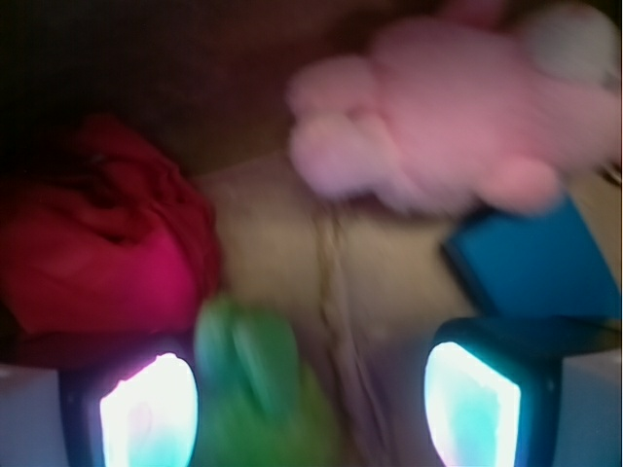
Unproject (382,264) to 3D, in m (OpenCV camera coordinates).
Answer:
(0.028, 0.009, 0.103)

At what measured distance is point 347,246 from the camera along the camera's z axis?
0.104m

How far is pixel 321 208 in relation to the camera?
0.105 metres

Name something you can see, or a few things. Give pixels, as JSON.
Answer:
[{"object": "red fuzzy ball", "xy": [98, 234]}, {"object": "pink plush bunny", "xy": [438, 118]}, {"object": "green animal", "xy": [255, 385]}, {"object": "blue block", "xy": [545, 263]}]

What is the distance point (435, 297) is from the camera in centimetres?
10.0

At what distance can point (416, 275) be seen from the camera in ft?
0.333

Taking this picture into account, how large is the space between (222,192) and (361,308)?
0.058 meters

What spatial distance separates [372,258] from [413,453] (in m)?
0.063

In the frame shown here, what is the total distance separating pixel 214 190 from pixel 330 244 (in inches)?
1.62

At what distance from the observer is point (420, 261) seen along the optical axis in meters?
0.102

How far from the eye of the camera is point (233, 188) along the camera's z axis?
0.339 feet

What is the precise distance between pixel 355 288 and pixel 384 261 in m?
0.013

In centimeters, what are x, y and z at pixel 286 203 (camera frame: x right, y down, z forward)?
(-0.3, -1.1, 10.4)

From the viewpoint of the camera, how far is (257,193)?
4.09 inches

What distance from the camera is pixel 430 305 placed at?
0.329ft
